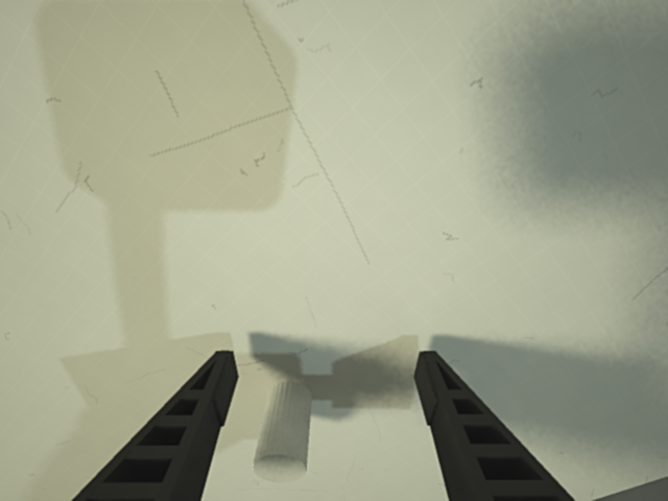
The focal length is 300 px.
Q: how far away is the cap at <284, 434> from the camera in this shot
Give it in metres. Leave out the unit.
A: 0.113
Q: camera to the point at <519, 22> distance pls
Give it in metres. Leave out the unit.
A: 0.072
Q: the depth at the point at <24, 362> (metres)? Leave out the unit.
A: 0.128
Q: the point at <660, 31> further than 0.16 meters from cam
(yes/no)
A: no
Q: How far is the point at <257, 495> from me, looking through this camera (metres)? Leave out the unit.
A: 0.182
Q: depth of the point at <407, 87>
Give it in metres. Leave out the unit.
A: 0.078
